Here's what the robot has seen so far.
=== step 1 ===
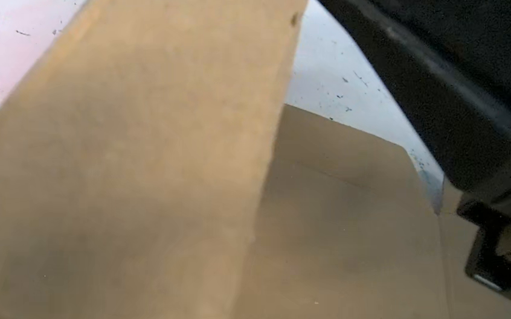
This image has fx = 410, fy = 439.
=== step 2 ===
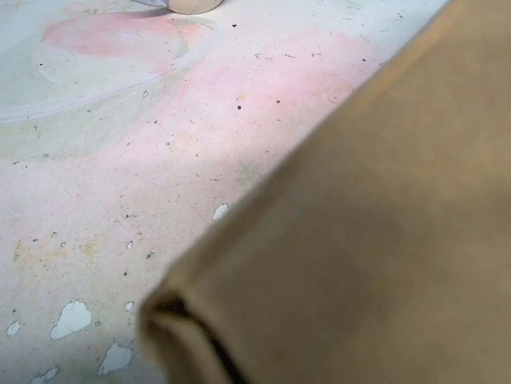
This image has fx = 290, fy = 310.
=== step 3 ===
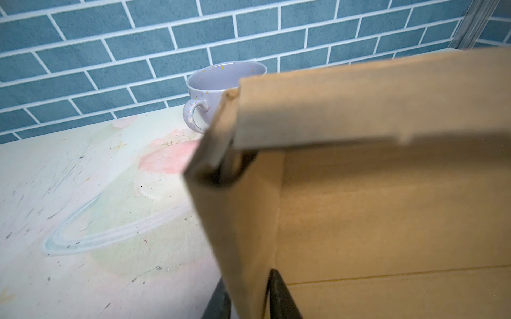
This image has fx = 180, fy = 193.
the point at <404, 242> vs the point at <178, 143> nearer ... The point at <404, 242>.
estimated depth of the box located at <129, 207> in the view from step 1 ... 6 centimetres.
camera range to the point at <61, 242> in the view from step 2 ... 20 centimetres.
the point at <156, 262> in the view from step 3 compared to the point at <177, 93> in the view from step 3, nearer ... The point at <156, 262> in the view from step 3.
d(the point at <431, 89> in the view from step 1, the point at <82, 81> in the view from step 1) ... 8 centimetres.
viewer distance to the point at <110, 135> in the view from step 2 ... 24 centimetres.
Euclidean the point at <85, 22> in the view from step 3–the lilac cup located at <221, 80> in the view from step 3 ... 26 centimetres.
